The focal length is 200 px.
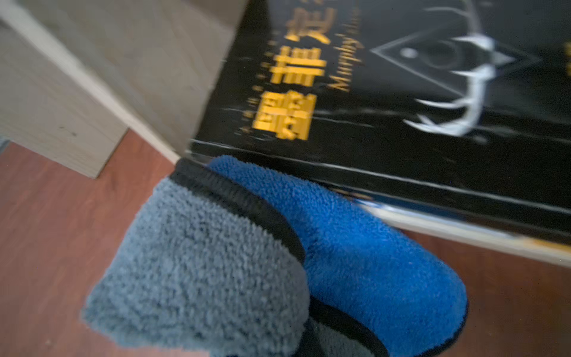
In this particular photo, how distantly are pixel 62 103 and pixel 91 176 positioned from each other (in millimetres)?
97

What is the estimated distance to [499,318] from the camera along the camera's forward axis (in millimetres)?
170

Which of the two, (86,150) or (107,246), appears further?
(86,150)

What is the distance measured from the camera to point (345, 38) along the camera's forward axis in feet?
0.393

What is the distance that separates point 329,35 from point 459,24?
0.070 metres

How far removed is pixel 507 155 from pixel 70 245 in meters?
0.414

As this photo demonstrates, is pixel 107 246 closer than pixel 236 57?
No

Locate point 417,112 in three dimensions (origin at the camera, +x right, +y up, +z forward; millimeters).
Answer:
(67, 29, 96)

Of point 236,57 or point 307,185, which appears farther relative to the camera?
point 236,57

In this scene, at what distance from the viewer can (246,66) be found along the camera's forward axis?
125 millimetres

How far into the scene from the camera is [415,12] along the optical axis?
11.9 centimetres

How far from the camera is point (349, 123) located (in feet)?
0.326

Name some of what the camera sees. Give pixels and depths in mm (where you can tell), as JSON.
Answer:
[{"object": "black book", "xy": [401, 108], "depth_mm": 98}, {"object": "cloth", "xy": [247, 262]}]

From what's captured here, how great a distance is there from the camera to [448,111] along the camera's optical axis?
9.3 cm

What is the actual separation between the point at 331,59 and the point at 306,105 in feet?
0.109

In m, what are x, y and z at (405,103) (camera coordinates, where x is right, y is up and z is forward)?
(0.063, 0.033, 0.098)

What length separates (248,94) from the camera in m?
0.117

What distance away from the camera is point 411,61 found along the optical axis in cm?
10.6
